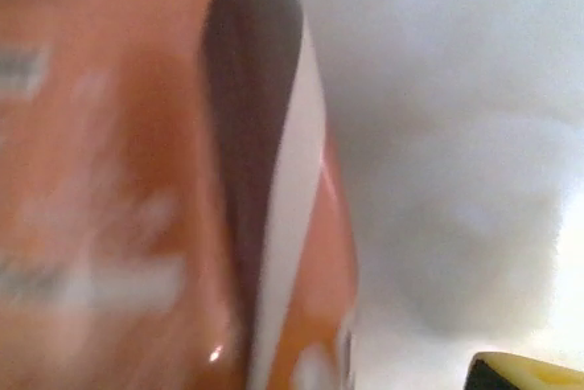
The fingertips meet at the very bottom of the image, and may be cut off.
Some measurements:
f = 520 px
(1) Is moving up or moving down in the wrist cam view what aims the gripper at the bottle?
A) up
B) down
Solution: A) up
(2) Please tell me the depth of the bottle as seen from the camera.
A) 0.060 m
B) 0.039 m
Solution: A) 0.060 m
(3) teleop check: sideways distance from claw to the bottle, in m?
Solution: Left 0.018 m
